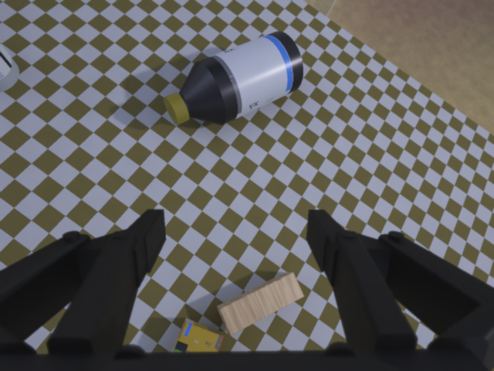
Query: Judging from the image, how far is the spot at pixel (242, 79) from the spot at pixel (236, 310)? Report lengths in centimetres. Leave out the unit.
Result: 21.9
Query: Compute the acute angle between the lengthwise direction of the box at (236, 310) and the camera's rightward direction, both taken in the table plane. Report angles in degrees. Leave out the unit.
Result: 24
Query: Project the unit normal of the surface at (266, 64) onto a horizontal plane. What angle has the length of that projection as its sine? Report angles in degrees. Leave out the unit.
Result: 20
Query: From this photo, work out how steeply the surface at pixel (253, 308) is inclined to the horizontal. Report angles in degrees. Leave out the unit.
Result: 0
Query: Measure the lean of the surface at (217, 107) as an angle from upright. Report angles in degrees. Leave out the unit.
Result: 27
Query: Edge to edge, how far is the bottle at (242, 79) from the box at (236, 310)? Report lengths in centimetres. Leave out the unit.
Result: 16.8
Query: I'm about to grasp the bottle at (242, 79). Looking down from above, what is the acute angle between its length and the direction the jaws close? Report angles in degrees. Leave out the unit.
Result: 33
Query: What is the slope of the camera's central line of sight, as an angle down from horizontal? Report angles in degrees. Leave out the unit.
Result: 69
